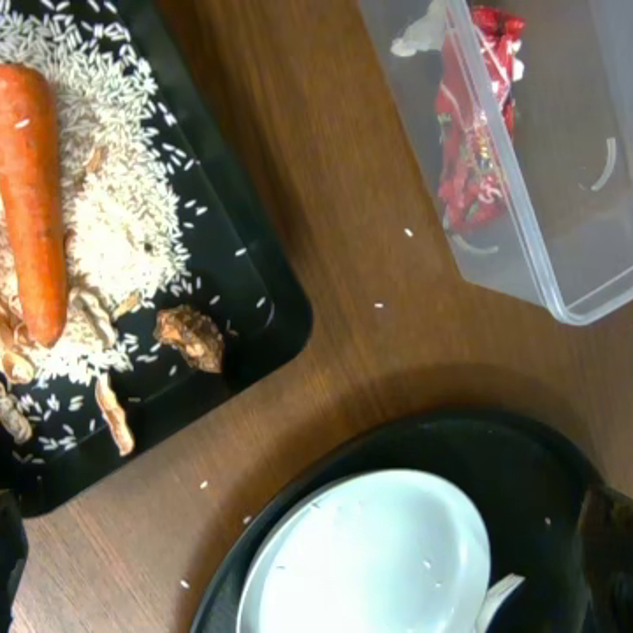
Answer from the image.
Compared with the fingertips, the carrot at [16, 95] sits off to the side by 13 centimetres left.
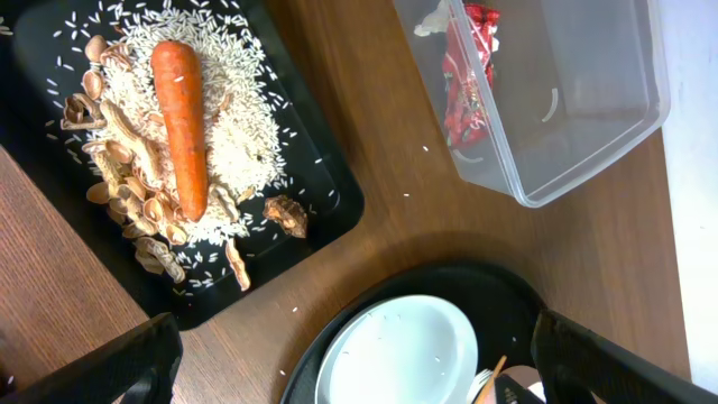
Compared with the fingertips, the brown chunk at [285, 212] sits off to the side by 6 centimetres left.
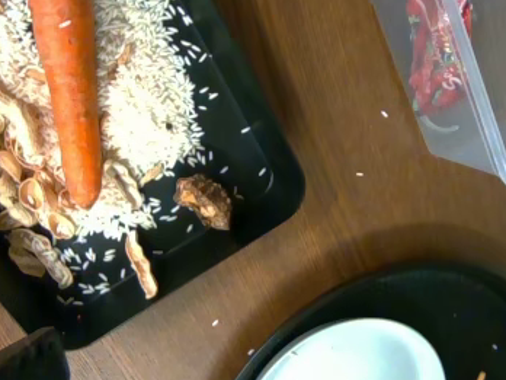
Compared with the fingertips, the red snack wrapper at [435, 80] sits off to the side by 9 centimetres right.
